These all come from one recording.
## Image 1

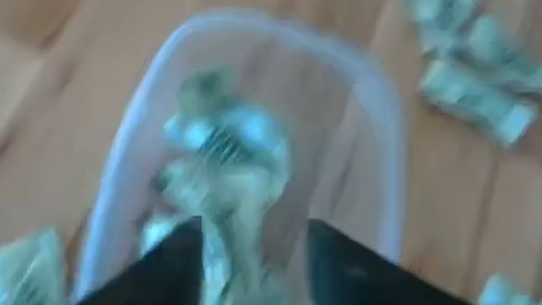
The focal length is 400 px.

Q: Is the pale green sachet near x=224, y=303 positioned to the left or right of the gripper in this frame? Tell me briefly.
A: Hmm, left.
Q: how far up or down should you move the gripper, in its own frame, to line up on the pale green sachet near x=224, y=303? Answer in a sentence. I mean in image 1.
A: That's 47 mm down, gripper frame.
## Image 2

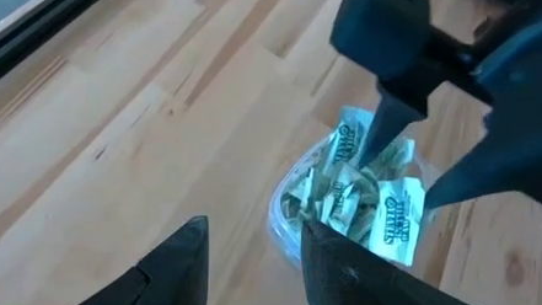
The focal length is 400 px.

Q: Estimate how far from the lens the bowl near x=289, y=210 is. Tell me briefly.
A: About 292 mm.
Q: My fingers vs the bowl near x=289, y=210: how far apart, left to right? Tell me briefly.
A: Should be 37 mm to the right.
